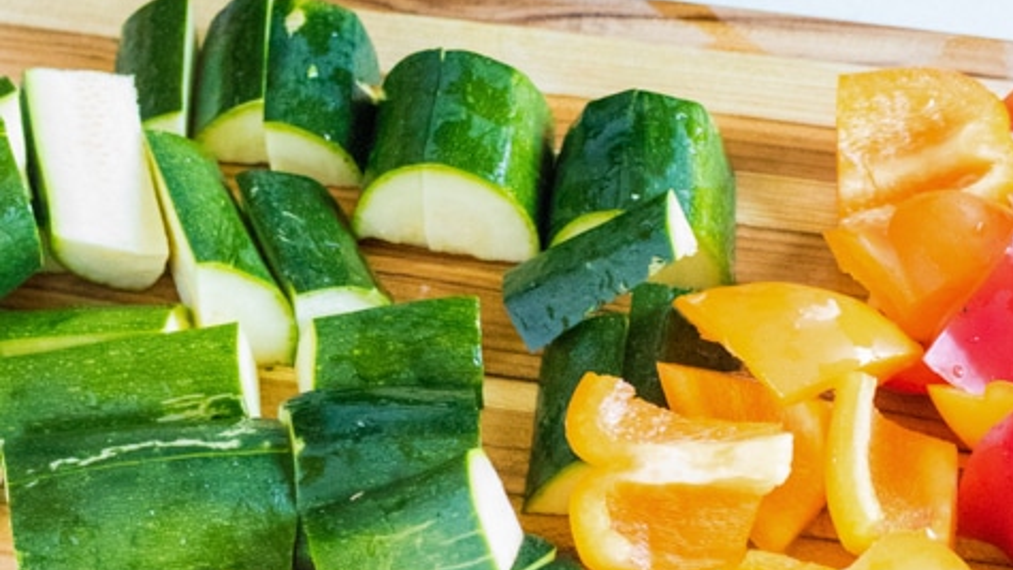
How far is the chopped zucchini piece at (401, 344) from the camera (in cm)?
77.7
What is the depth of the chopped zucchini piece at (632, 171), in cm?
80.8
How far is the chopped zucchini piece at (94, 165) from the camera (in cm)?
81.6
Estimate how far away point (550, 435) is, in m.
0.780
